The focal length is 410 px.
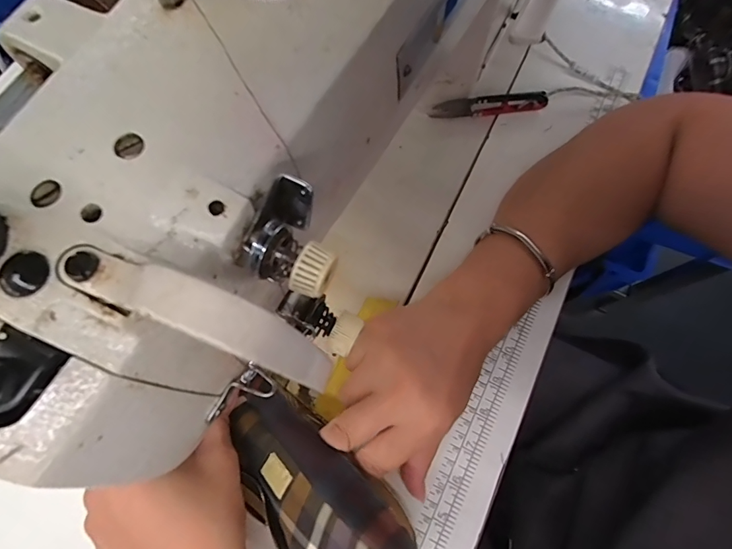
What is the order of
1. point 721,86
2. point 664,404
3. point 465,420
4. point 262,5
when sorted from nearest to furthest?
1. point 262,5
2. point 465,420
3. point 664,404
4. point 721,86

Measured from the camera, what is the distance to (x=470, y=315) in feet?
0.861

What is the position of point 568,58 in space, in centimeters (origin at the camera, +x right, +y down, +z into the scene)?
(18.6, -19.8, 38.0)

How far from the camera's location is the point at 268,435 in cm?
26.2

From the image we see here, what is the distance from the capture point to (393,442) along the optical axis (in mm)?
232

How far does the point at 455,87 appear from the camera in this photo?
1.140ft

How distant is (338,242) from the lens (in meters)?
0.341

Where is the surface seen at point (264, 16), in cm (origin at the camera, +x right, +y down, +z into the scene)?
(-3.0, -7.7, 12.3)

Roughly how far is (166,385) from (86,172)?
2.38 inches

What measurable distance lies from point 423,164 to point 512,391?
0.664ft

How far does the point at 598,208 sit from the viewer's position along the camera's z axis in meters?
0.294

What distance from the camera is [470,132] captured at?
0.379m

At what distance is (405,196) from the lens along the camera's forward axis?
1.183ft

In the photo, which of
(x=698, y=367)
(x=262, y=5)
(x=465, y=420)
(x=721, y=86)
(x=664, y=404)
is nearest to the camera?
(x=262, y=5)

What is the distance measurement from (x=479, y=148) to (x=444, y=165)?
3.7 centimetres

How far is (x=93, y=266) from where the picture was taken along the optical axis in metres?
0.098

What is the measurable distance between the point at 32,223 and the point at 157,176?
31mm

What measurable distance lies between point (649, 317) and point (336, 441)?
40.23 inches

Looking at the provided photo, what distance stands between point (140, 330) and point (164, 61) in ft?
0.255

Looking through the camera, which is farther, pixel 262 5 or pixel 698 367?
pixel 698 367

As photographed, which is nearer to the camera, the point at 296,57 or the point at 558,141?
the point at 296,57

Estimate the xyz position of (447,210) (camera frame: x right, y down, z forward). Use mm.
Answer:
(70, -55, 354)

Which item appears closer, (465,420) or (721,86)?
(465,420)
